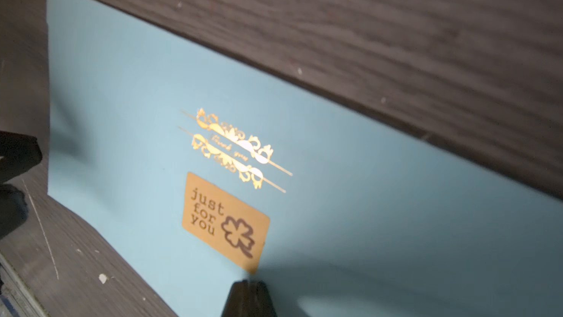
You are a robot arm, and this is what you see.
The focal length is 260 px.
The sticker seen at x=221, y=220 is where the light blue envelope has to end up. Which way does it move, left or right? left
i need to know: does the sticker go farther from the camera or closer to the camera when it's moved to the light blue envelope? closer
